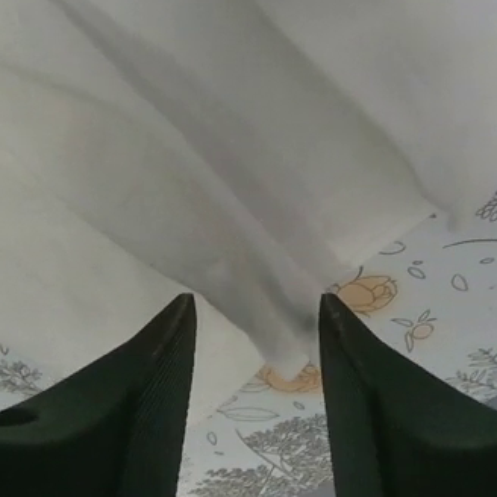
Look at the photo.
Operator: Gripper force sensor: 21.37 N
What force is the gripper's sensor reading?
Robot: 21.37 N.
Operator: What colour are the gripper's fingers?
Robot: Black.
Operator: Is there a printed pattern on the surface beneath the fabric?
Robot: Yes, the surface has a printed plant pattern.
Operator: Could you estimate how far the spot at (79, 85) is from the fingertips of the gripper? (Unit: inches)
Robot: 2.6 in
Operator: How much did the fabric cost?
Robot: Can't tell from the photo.
